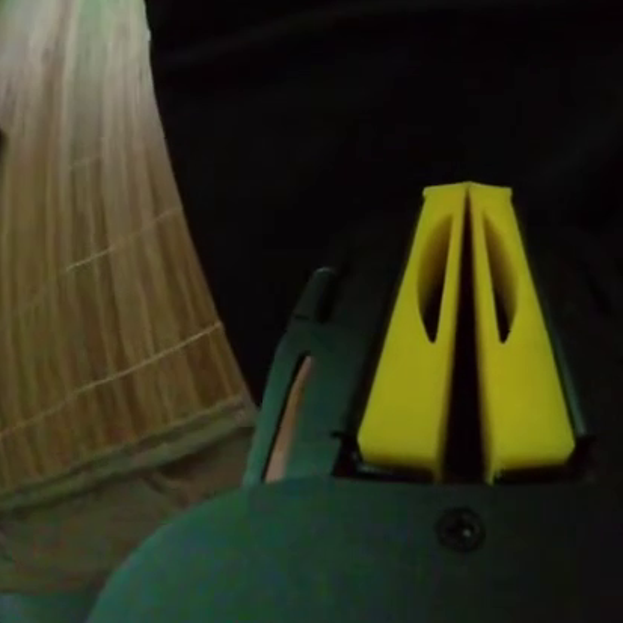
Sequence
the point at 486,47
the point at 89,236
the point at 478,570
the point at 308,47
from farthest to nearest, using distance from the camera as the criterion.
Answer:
the point at 89,236 > the point at 308,47 > the point at 486,47 > the point at 478,570

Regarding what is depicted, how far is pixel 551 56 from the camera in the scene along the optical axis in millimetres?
150

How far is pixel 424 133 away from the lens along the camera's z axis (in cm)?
17.3

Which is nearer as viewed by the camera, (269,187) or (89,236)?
(269,187)

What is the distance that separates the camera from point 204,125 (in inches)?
8.53

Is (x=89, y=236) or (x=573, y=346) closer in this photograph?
(x=573, y=346)

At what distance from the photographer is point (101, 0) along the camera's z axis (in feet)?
1.048

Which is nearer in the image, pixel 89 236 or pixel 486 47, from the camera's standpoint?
pixel 486 47

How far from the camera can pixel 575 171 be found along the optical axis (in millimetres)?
143

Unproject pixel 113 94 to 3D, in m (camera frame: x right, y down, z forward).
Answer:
(-0.153, -0.140, 0.275)

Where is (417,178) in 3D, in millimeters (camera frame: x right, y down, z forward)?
(44, -57, 173)

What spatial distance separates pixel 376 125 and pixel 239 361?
4.79 inches

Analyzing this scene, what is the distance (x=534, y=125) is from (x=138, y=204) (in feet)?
0.716

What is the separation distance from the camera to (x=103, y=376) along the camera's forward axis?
0.751 ft

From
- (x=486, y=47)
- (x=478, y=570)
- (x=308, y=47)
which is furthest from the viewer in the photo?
(x=308, y=47)

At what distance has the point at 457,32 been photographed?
0.549ft

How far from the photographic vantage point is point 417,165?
17.3 centimetres

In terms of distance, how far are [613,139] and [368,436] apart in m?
0.159

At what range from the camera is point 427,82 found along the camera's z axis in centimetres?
17.3

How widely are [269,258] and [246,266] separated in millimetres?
12

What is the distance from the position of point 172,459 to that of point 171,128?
6.68 inches

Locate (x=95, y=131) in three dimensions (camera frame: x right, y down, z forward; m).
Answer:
(-0.158, -0.110, 0.272)

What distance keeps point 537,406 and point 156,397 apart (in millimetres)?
191
